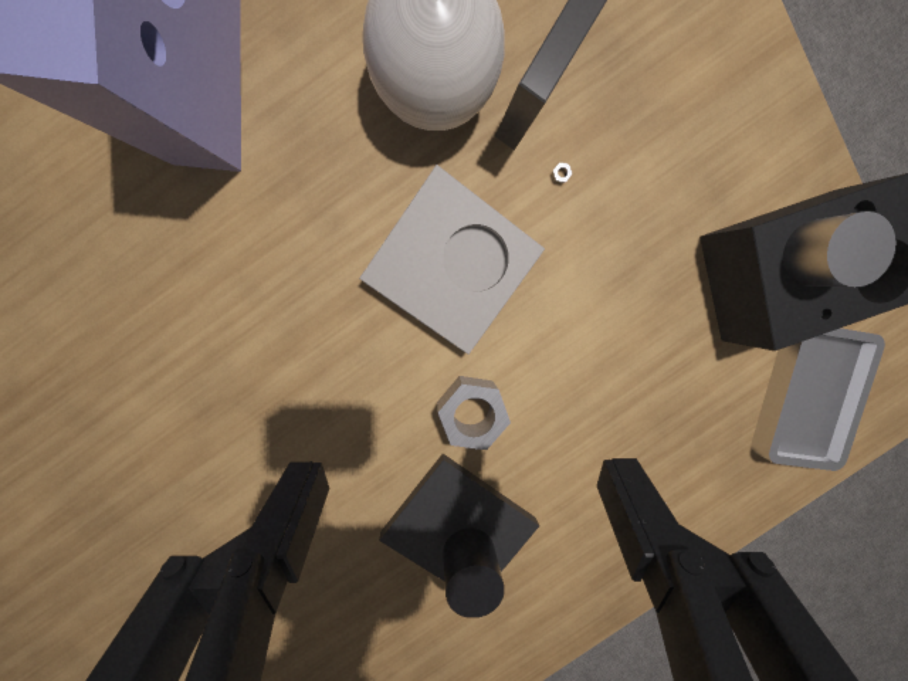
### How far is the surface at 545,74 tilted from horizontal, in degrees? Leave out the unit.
0

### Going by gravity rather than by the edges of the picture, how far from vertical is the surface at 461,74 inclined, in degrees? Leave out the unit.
41

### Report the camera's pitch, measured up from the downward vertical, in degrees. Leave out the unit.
10

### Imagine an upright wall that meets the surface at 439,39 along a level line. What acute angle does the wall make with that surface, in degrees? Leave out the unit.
67

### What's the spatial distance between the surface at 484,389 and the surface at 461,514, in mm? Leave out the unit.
88

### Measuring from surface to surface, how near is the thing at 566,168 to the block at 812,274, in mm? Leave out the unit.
93

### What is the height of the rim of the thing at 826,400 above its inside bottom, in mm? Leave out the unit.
8

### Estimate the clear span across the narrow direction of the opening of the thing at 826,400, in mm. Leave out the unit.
47

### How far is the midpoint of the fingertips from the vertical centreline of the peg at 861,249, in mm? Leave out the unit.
213

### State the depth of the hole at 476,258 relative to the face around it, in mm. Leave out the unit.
7

